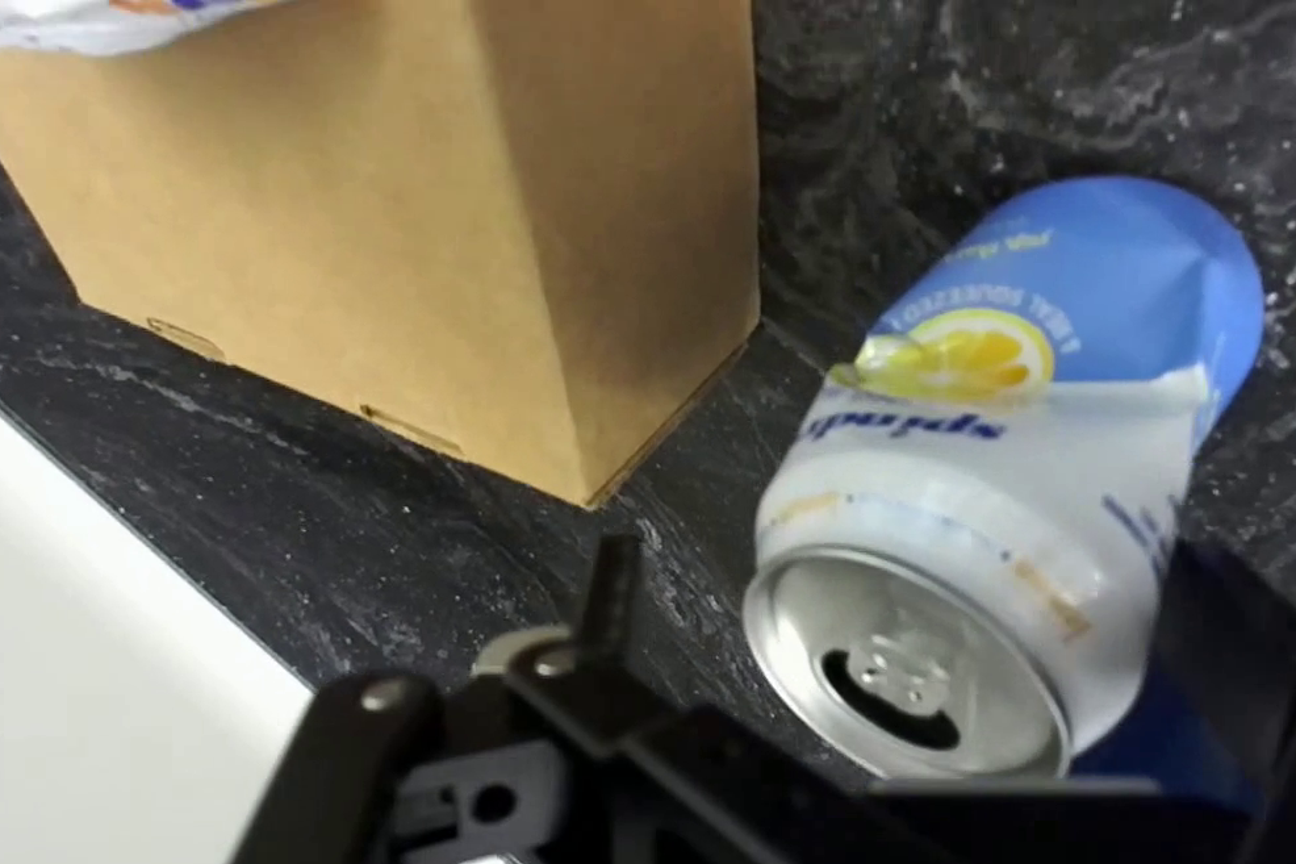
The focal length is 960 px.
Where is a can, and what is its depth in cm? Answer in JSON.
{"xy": [978, 488], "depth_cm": 13.6}
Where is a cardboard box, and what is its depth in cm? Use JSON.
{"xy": [406, 199], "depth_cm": 19.9}
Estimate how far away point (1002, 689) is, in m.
0.138
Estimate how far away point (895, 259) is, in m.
0.243
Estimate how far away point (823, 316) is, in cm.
26.8
